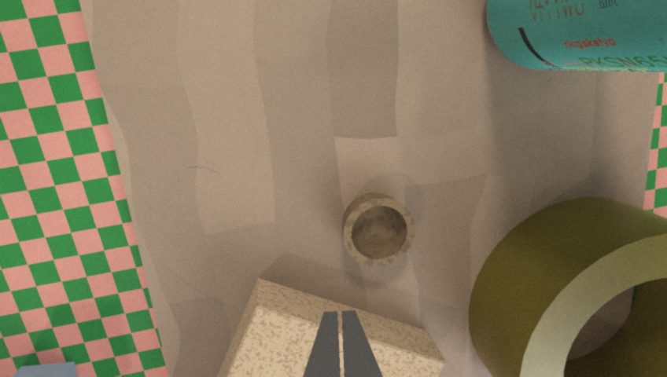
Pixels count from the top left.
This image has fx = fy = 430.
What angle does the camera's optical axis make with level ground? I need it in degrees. Approx. 72°.
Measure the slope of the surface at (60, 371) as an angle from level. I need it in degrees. Approx. 90°.
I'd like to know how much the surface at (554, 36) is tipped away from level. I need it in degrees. Approx. 90°.
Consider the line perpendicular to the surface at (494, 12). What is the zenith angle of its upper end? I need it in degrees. Approx. 90°.
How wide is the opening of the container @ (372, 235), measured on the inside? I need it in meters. Approx. 0.025 metres.
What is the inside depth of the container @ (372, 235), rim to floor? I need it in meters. Approx. 0.010 metres.
